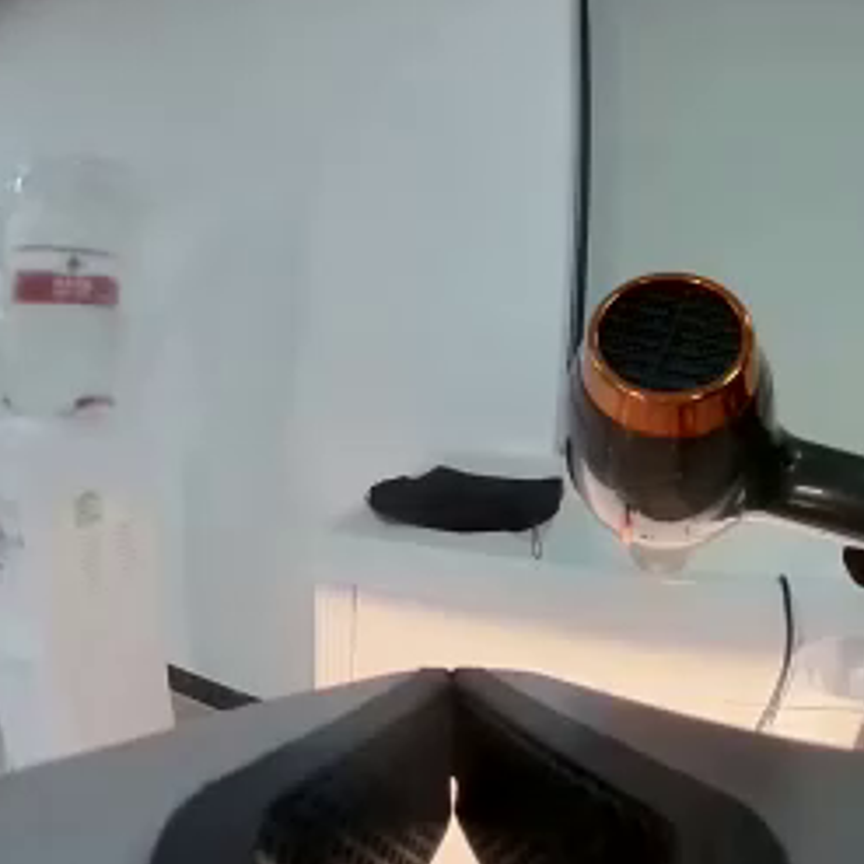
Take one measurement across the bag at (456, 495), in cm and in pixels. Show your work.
Actual size: about 27.2 cm
Opposite edges: (379, 480), (554, 515)
Apparent size = sqrt((554 - 379)^2 + (515 - 480)^2) = 178 px
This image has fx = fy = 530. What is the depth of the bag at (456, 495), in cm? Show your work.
Distance from the camera = focal length * actual size / apparent size = 530 * 27.2 / 178 = 81.0 cm
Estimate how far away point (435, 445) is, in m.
1.034
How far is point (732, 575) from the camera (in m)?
0.467
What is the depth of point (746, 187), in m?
0.931
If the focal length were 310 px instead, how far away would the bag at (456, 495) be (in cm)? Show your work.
Distance from the camera = focal length * actual size / apparent size = 310 * 27.2 / 178 = 47.4 cm
